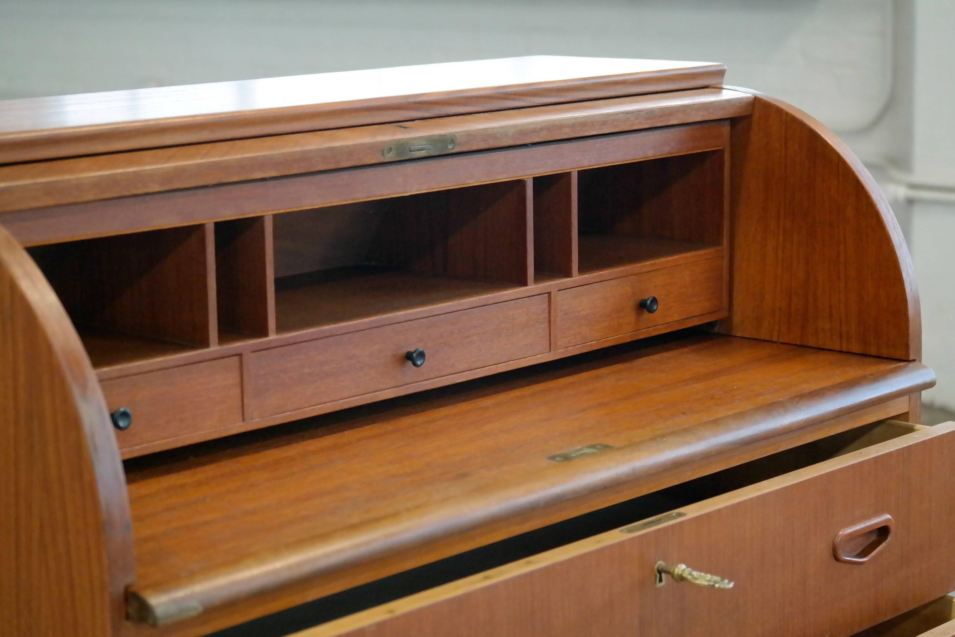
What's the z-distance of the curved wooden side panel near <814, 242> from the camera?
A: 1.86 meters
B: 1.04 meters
A
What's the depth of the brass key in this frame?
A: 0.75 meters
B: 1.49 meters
B
